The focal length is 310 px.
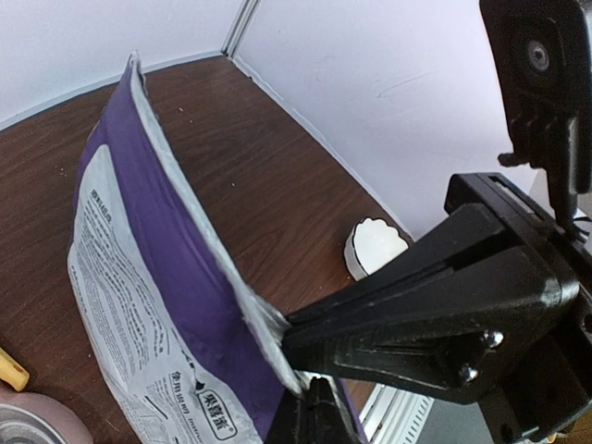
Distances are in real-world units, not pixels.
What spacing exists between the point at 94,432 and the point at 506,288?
0.388 m

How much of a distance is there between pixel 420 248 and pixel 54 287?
395 mm

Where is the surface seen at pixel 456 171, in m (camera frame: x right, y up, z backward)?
(0.316, 0.124, -0.584)

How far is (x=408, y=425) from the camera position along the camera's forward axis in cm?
42.4

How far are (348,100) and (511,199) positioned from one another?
0.603 metres

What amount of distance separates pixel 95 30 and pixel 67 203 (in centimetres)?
30.2

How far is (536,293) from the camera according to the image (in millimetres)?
63

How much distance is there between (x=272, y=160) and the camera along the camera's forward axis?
56.1 cm

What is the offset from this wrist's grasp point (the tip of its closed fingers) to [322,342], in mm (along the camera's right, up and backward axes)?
(4, 21, 9)

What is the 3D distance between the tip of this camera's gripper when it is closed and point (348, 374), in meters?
0.015

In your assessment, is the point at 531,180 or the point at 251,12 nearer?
the point at 531,180

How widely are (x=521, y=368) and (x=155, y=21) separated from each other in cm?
68.4

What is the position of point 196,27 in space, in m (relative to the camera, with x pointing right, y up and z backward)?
(-0.234, 0.446, -0.552)

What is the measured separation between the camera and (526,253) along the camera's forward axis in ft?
0.238

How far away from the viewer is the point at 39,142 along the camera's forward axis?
0.347 metres

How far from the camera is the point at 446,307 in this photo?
7.3cm

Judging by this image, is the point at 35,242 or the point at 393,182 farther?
the point at 393,182

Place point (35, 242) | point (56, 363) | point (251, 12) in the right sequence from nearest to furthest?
point (56, 363) < point (35, 242) < point (251, 12)

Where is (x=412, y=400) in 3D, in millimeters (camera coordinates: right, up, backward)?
(182, -283, -450)

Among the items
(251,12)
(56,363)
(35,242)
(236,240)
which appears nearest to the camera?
(56,363)

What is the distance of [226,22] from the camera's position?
611 millimetres

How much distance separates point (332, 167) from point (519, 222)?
1.853 feet

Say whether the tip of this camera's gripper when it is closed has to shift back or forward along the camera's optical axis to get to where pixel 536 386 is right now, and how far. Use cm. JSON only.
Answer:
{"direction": "back", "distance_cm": 1.9}

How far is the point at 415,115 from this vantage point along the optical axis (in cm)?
57.0

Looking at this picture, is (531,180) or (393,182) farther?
(393,182)

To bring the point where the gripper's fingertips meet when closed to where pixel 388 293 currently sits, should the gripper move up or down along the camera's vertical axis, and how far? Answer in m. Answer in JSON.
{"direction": "up", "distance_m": 0.035}

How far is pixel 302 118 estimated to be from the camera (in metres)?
0.704
